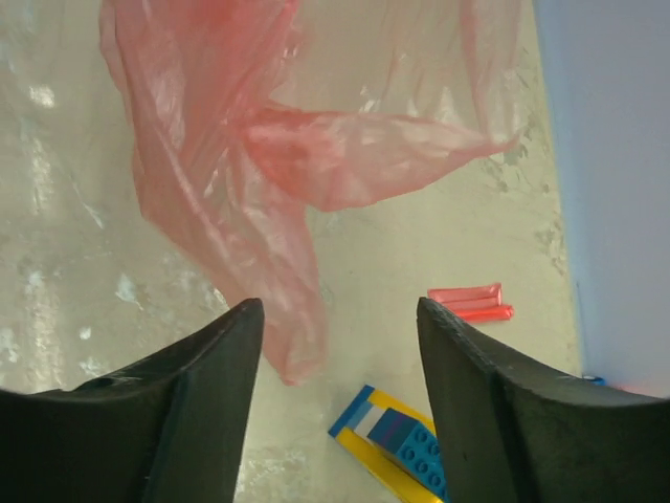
In terms of distance to the camera, between pixel (39,374) and the folded red strip at (471,302) the larger belongs to the folded red strip at (471,302).
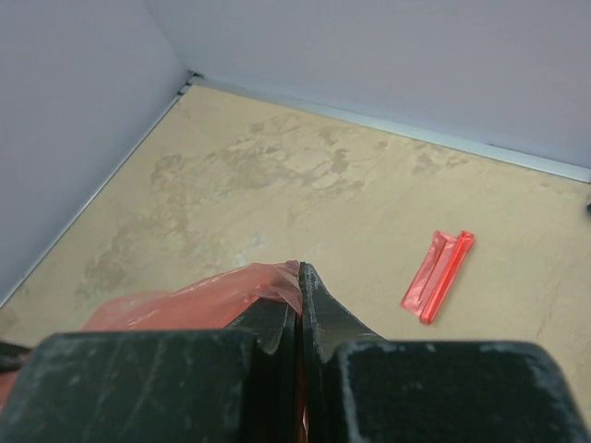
In terms of distance to the camera, between pixel (111,281) and the narrow folded red strip at (439,274) the larger belongs to pixel (111,281).
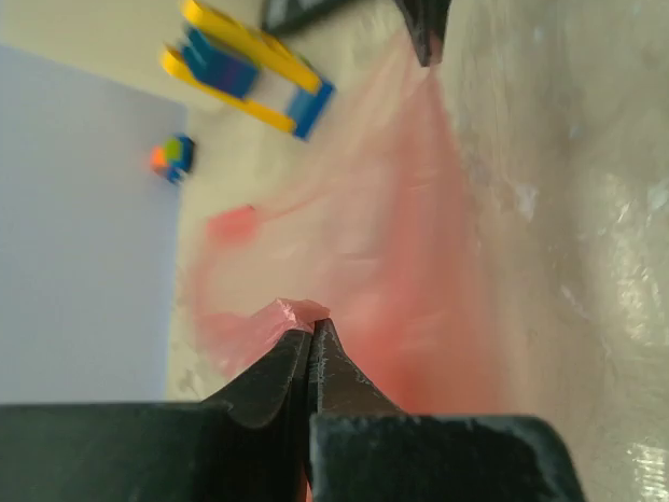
In terms of distance to the camera, between pixel (604,129) and the bag at (395,254) the larger belongs to the bag at (395,254).
